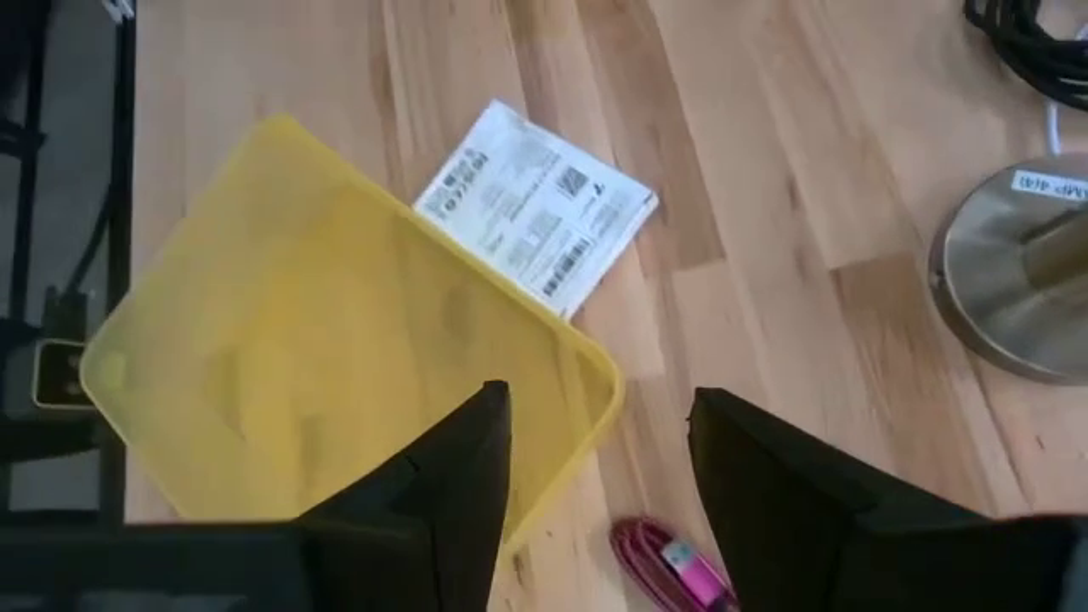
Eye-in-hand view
From the lens, the white printed label card at 538,206 is about 306 millimetres away.
For the white printed label card at 538,206, the width is 80 millimetres.
In camera coordinates, the yellow bin has a depth of 350 millimetres.
